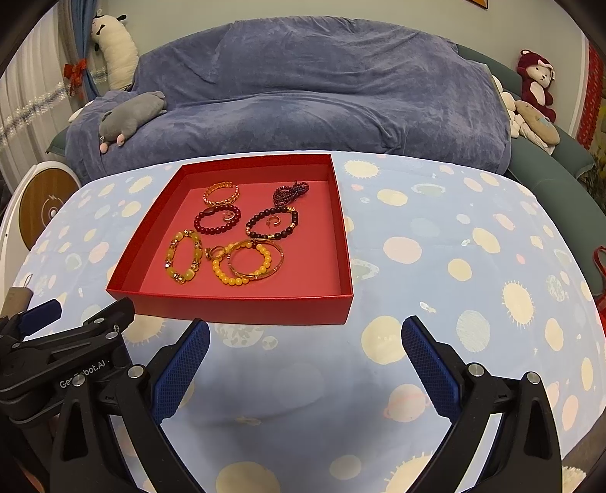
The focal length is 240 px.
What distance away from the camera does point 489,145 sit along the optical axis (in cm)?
75.1

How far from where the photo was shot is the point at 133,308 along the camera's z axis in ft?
0.444

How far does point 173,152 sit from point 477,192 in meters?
1.010

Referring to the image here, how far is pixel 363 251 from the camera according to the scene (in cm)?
26.8

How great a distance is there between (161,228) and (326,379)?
0.279 metres

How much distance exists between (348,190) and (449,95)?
103.7 centimetres

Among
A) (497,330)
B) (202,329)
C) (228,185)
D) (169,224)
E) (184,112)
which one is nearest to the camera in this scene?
(202,329)

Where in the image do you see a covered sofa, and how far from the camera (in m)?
(305, 92), 0.946 m

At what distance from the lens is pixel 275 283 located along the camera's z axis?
24.0 cm

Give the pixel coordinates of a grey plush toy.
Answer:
(130, 117)

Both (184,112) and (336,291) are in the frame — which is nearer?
(336,291)

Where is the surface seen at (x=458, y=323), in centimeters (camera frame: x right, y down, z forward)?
(15.9, 7.8, 19.6)

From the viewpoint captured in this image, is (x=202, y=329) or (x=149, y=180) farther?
(x=149, y=180)

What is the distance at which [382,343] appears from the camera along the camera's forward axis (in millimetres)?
193

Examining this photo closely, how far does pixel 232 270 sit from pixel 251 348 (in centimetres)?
8.5

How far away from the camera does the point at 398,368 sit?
6.87 inches

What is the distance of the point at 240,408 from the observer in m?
0.157

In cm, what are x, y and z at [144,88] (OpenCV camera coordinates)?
(-103.1, -104.4, 103.6)

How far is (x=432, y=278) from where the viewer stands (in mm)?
237
